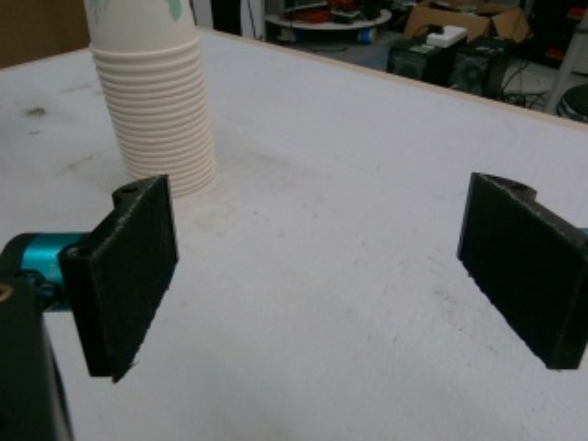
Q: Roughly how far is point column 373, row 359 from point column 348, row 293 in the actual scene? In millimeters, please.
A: 44
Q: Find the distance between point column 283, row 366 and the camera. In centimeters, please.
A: 19.9
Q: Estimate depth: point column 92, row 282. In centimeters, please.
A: 6.9
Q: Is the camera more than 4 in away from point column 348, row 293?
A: yes
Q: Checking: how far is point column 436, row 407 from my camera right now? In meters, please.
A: 0.185
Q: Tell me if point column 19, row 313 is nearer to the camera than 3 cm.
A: no
